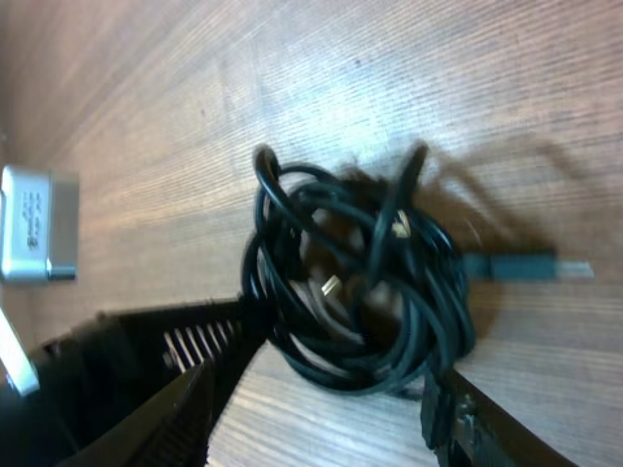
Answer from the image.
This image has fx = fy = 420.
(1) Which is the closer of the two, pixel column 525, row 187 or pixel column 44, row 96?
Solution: pixel column 525, row 187
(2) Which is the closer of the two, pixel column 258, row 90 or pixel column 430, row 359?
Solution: pixel column 430, row 359
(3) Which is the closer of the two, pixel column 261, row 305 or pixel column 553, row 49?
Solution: pixel column 553, row 49
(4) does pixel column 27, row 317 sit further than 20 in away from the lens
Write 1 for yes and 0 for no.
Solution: 1
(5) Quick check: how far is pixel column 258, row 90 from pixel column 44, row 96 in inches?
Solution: 17.0
